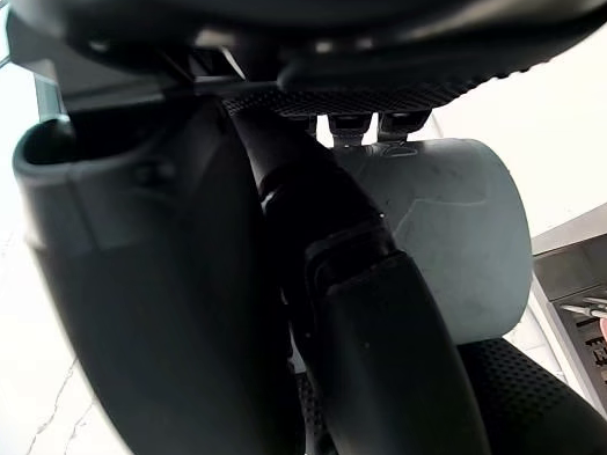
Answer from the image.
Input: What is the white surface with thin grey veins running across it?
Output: A marble-look surface
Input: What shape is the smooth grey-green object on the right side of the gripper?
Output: Roughly cylindrical, with rounded corners
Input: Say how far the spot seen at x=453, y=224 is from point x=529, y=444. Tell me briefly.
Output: 4.7 centimetres or so.
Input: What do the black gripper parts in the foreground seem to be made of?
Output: They seem to be made mostly of black plastic.
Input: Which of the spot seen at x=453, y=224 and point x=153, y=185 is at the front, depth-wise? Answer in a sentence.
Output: The closer one is point x=153, y=185.
